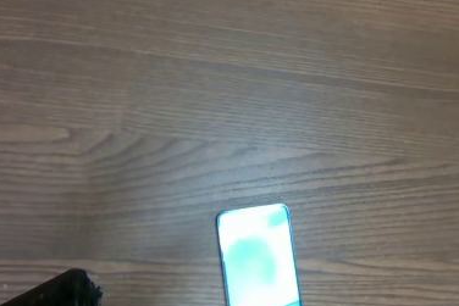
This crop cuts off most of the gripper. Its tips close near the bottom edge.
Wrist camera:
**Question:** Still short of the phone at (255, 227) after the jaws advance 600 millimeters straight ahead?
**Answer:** No.

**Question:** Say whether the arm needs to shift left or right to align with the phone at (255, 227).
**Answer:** Left.

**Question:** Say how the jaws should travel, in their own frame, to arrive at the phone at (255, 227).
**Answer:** Left 33 millimeters, down 178 millimeters, forward 265 millimeters.

